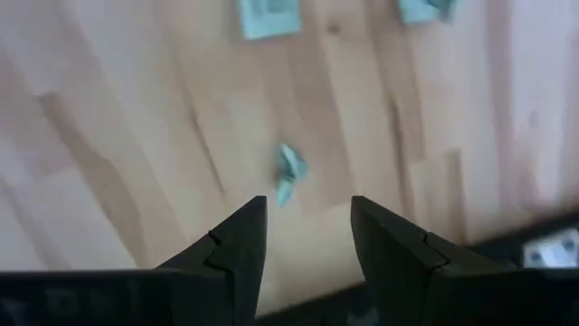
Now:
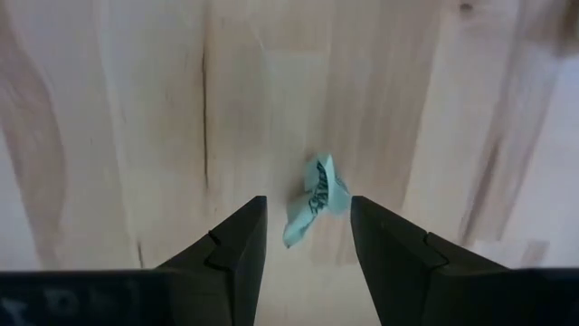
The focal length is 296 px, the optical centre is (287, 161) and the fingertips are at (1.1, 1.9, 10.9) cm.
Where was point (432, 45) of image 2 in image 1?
[323, 59]
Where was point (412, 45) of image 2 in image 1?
[311, 64]
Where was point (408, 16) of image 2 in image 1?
[302, 49]
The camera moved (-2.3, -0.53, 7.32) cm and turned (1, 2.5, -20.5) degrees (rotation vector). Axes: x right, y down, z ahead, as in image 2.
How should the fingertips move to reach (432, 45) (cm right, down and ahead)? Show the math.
Same point in image 1: (323, 59)
Lens distortion: small
With the camera's turn undone = (323, 59) rotated by (-1, -2.5, 20.5) degrees = (342, 82)
Shift in x = 342 - 432 = -90 px
Pixels from centre = 342 - 287 = 55 px
Depth = (focal length × move right - pixels from centre × move ahead) / shift = (296 × (-2.3) - 55 × 7.32) / (-90) = (-680.8 - 402.6) / (-90) = -1083.4 / (-90) = 12.0 cm
Right of the camera ≈ 6.0 cm
Down from the camera ≈ -4.8 cm
From the fingertips = (right, down, depth) - fingertips = (6.0, -4.8, 12.0) - (1.1, 1.9, 10.9) = (4.9, -6.7, 1.1) cm
Would the fingertips close on that exact spot? no
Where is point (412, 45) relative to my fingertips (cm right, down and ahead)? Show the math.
Same point in image 1: (311, 64)
Lens distortion: small
With the camera's turn undone = (311, 64) rotated by (-1, -2.5, 20.5) degrees = (329, 82)
Shift in x = 329 - 412 = -83 px
Pixels from centre = 329 - 287 = 42 px
Depth = (focal length × move right - pixels from centre × move ahead) / shift = (296 × (-2.3) - 42 × 7.32) / (-83) = (-680.8 - 307.44) / (-83) = -988.24 / (-83) = 11.9 cm
Right of the camera = (x - centre x) × depth / focal length = (412 - 287) × 11.9 / 296 = 5.0 cm
Down from the camera = (y - centre y) × depth / focal length = (45 - 161) × 11.9 / 296 = -4.7 cm
From the fingertips = (right, down, depth) - fingertips = (5.0, -4.7, 11.9) - (1.1, 1.9, 10.9) = (3.9, -6.6, 1.0) cm
Would the fingertips close on that exact spot? no
